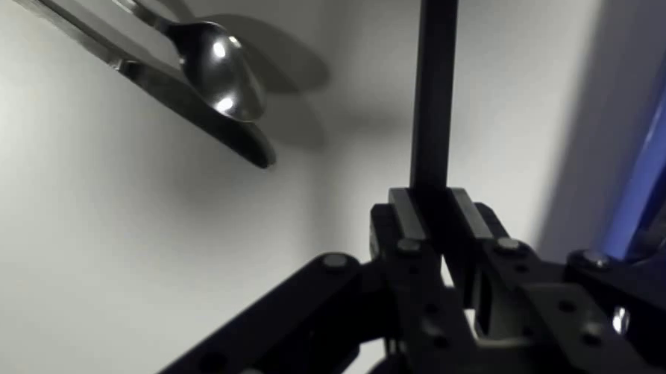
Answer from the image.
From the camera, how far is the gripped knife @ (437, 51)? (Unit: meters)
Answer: It's roughly 0.156 m from the lens.
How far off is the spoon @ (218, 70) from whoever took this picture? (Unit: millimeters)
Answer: Around 255 mm.
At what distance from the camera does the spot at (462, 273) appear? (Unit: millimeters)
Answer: About 140 mm from the camera.
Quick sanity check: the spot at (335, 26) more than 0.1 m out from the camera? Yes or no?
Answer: Yes.
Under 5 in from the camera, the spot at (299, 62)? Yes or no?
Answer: No.
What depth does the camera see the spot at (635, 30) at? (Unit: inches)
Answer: The camera is 8.7 in from the spot at (635, 30).
